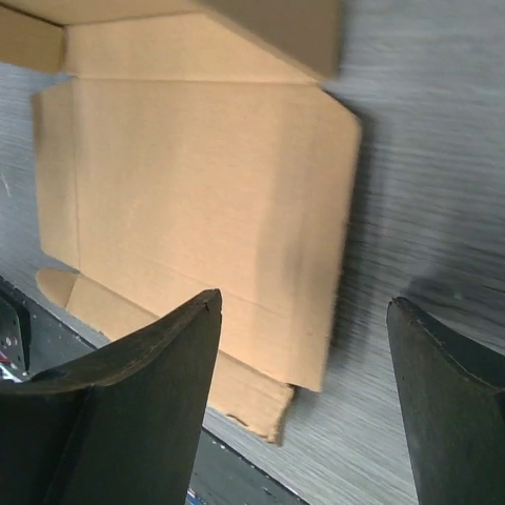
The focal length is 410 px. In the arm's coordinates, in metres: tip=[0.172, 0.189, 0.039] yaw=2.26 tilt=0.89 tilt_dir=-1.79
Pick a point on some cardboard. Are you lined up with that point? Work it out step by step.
Cardboard: pixel (196, 155)
Where the gripper would land if lowered straight down: (340, 286)
Gap right in the picture ~ -0.085 m
Gap up in the picture ~ 0.052 m
Picture right, in the arm's axes = (cos(yaw), sin(yaw)) = (cos(2.26), sin(2.26)) = (-0.636, 0.772)
Picture up, in the arm's axes = (-sin(yaw), cos(yaw)) = (-0.772, -0.636)
Move = gap right * picture right + gap up * picture up = -0.085 * (-0.636, 0.772) + 0.052 * (-0.772, -0.636) = (0.014, -0.099) m
Target = tip + move = (0.172, 0.189) + (0.014, -0.099) = (0.186, 0.090) m
Distance to move = sqrt(0.014**2 + (-0.099)**2) = 0.100 m
Lined up (within 0.02 m)? 0.100 >= 0.02, so no
